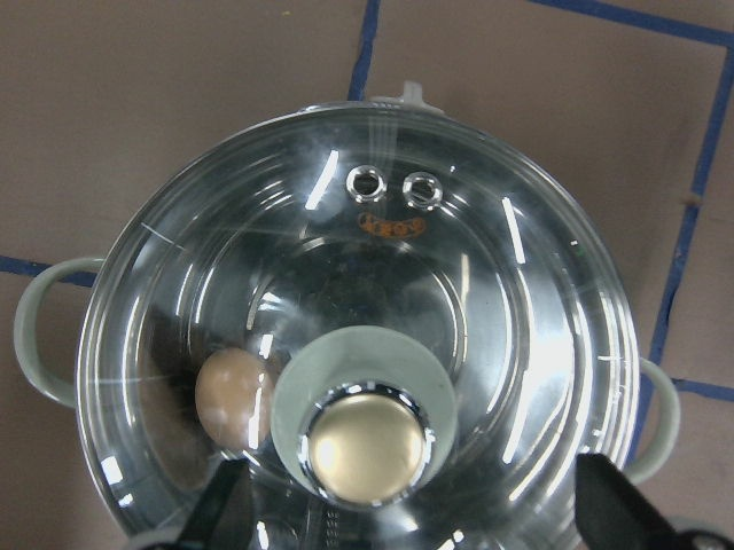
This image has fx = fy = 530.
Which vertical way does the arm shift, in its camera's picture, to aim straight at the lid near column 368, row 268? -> Up, as the camera sees it.
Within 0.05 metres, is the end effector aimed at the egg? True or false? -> False
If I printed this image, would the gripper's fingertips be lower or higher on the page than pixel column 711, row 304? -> The gripper's fingertips are lower in the image.
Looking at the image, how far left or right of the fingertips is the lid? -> 0.013 metres to the left, roughly.
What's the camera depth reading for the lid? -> Roughly 0.303 metres from the viewpoint.
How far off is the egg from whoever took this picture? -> Close to 0.277 metres.
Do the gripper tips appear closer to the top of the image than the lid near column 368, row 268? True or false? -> False.
